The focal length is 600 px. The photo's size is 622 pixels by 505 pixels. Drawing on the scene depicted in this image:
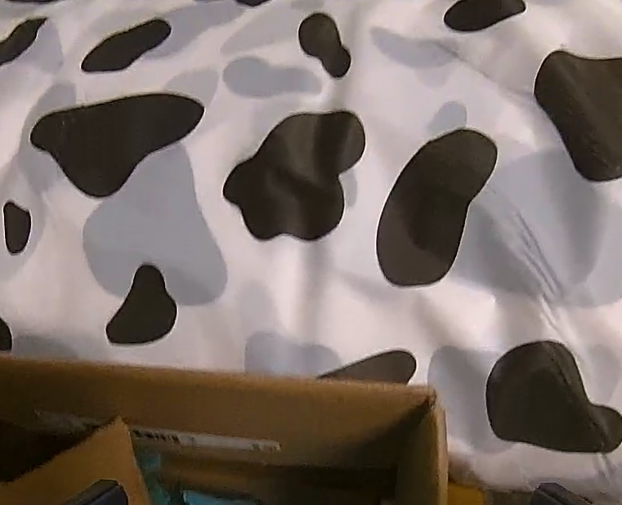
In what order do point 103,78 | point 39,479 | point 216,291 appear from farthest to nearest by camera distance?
point 103,78 > point 216,291 > point 39,479

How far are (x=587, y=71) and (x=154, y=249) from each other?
0.238 m

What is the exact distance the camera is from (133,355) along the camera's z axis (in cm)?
28.4

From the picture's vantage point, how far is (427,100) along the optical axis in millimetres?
304

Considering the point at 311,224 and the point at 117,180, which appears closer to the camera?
the point at 311,224

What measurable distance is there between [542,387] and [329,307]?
101 mm

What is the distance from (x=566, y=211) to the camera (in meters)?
0.258

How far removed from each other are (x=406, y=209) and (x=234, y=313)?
90mm

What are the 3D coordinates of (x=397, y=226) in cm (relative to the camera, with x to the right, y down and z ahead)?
(3.9, -1.2, 27.3)

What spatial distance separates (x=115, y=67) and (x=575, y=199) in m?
0.278

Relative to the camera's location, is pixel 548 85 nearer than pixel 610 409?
No

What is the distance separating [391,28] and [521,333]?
19.5cm

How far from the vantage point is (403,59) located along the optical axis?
325 millimetres

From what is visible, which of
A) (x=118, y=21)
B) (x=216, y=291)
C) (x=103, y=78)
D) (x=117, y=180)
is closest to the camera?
(x=216, y=291)

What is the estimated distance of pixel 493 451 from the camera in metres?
0.269

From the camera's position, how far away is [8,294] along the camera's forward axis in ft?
0.963

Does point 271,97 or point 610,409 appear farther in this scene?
point 271,97

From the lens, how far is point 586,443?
25.7cm

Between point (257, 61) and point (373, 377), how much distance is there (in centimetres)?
19.3

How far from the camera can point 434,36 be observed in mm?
337

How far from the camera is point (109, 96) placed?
347 mm

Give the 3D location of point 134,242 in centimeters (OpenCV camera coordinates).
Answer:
(-8.5, -0.6, 29.0)

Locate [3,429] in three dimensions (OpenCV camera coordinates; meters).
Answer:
(-0.179, 0.097, 0.313)
